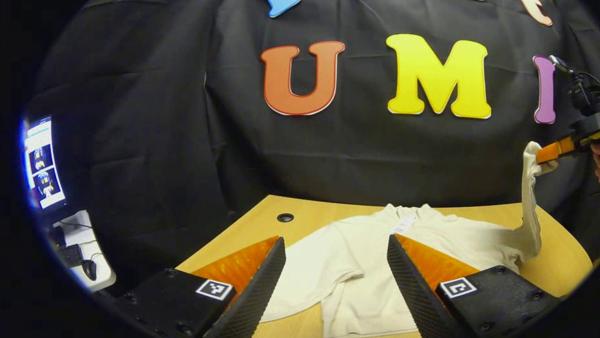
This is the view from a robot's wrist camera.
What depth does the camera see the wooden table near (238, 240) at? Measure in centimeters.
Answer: About 48.7cm
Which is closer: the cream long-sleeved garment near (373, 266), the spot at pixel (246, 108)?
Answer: The cream long-sleeved garment near (373, 266)
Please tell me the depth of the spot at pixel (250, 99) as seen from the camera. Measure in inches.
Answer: About 27.4in
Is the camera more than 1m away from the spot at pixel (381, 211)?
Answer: No
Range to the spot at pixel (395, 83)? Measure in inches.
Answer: About 19.9in
